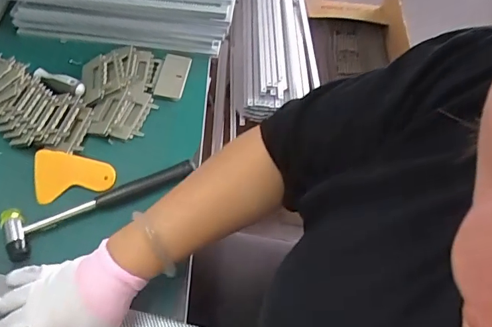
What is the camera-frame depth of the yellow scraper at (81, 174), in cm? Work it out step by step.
Edges: (34, 188), (115, 169)
Physical span parallel to the image plane ≈ 11.0 cm
Apparent span = √((115 − 34)² + (188 − 169)²) = 83 px
Focal length ≈ 440 px
Depth = focal length × physical span ÷ apparent span = 440 × 11.0 ÷ 83 = 58.3 cm
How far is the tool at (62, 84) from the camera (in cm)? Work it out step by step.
Edges: (33, 75), (85, 90)
Physical span parallel to the image plane ≈ 8.1 cm
Apparent span = √((85 − 33)² + (90 − 75)²) = 54 px
Depth = focal length × physical span ÷ apparent span = 440 × 8.1 ÷ 54 = 66.0 cm
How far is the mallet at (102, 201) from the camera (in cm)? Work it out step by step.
Edges: (8, 258), (194, 161)
Physical span parallel to the image plane ≈ 26.7 cm
Apparent span = √((194 − 8)² + (258 − 161)²) = 210 px
Depth = focal length × physical span ÷ apparent span = 440 × 26.7 ÷ 210 = 55.9 cm
